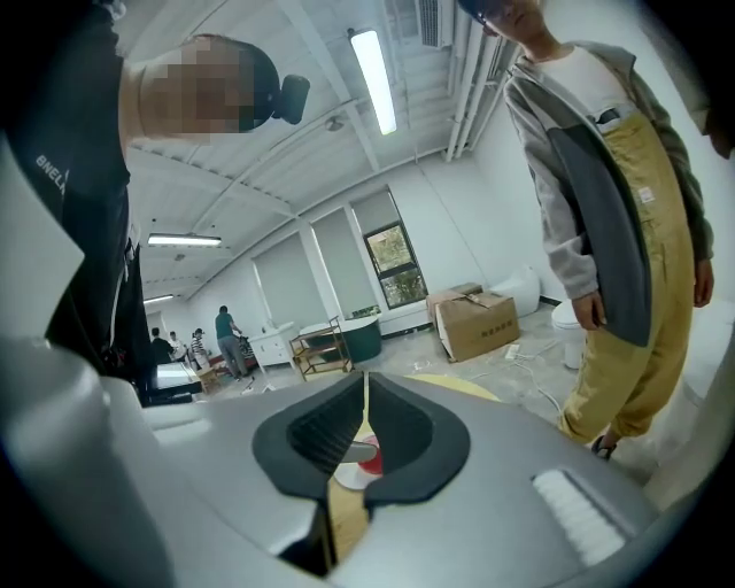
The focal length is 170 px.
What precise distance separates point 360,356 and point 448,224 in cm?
249.0

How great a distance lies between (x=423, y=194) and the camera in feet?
8.701

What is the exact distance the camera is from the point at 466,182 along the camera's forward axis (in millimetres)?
2371

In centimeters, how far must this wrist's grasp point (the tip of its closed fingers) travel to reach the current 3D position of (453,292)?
200.6

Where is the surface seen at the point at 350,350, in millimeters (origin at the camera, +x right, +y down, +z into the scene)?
(-243, 894, 2422)

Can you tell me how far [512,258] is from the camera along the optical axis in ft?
7.424

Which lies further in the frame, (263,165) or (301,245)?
(301,245)

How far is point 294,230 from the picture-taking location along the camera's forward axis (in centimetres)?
330.7

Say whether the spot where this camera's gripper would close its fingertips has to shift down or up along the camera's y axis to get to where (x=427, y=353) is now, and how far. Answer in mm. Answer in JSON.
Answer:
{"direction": "down", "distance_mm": 753}

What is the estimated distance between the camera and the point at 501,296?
5.207ft

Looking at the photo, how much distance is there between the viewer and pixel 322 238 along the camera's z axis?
3.288 metres

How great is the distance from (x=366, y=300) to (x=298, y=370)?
5.899ft

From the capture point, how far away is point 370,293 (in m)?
3.218

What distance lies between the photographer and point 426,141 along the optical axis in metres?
2.229

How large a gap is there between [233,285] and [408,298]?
4.167 m

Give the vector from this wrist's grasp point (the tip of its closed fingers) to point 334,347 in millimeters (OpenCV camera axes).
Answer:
(-405, 679, 1988)

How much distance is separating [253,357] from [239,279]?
190.7cm

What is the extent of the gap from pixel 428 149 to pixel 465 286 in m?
2.243

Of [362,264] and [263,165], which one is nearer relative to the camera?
[263,165]

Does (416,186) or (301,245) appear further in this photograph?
(301,245)

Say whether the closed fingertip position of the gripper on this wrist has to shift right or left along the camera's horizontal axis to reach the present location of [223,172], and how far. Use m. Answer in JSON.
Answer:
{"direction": "left", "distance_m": 1.747}

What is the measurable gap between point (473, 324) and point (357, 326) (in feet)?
5.014

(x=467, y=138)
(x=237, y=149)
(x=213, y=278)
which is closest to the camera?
(x=237, y=149)

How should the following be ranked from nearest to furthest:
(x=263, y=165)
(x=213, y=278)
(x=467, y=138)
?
(x=263, y=165) < (x=467, y=138) < (x=213, y=278)

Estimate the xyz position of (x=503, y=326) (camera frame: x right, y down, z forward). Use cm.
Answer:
(135.7, 37.8, 146.4)

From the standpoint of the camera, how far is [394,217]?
297.7 cm

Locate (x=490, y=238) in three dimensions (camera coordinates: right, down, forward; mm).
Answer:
(1945, -800, 2361)
